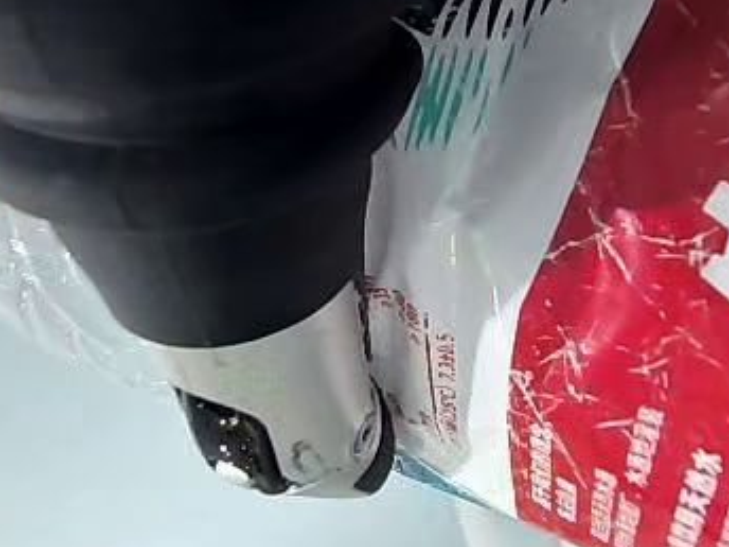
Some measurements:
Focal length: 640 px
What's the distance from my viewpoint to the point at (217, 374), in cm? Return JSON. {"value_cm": 8.0}
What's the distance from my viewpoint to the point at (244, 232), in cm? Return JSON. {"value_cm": 6.4}
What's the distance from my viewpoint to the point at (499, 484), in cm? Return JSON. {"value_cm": 9.5}
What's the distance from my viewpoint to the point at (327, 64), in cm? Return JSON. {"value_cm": 5.5}
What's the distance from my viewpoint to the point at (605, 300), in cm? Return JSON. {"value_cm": 7.6}
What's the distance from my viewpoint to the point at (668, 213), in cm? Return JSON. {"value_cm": 7.2}
